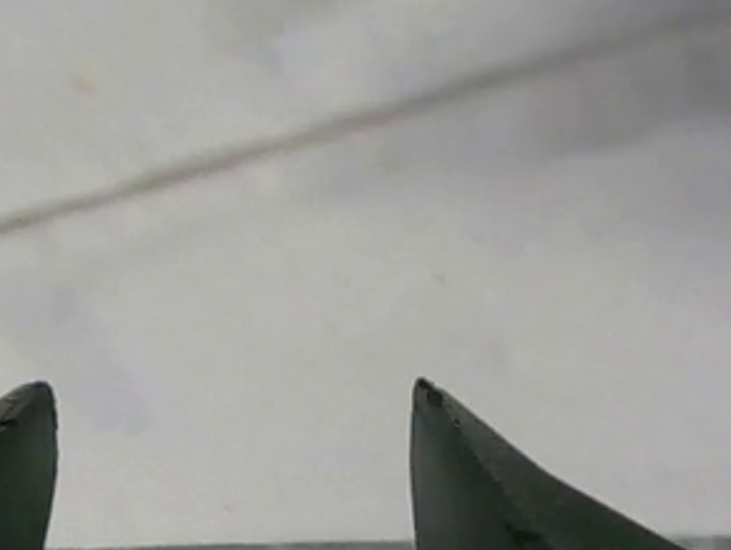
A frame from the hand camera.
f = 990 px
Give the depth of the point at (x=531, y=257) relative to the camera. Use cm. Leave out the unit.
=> 19.7
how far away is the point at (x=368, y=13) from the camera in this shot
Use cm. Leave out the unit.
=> 17.0
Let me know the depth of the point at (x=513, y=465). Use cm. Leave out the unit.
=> 10.9
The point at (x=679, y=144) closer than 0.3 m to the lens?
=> yes
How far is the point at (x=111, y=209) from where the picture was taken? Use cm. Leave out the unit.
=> 21.2
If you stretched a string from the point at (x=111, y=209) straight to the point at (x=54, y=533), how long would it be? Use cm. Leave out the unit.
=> 14.6
